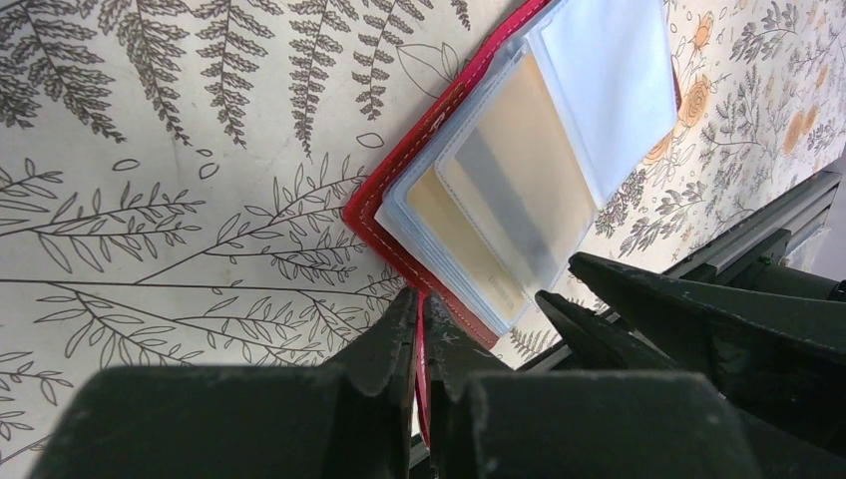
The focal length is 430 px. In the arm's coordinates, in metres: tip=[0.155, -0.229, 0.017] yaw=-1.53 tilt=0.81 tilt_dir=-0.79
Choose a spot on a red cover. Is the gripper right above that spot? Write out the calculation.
Red cover: pixel (365, 202)
Going straight down, the gripper lands at: (404, 289)
Gap right in the picture ~ -0.016 m
Gap up in the picture ~ 0.036 m
Picture right, in the arm's axes = (cos(yaw), sin(yaw)) = (cos(-1.53), sin(-1.53)) = (0.041, -0.999)
Picture up, in the arm's axes = (-sin(yaw), cos(yaw)) = (0.999, 0.041)
Move = gap right * picture right + gap up * picture up = -0.016 * (0.041, -0.999) + 0.036 * (0.999, 0.041) = (0.035, 0.017) m
Goal = tip + move = (0.155, -0.229) + (0.035, 0.017) = (0.190, -0.212) m
Distance to move = sqrt(0.035**2 + 0.017**2) = 0.039 m
Lined up (within 0.02 m)? 0.039 >= 0.02, so no
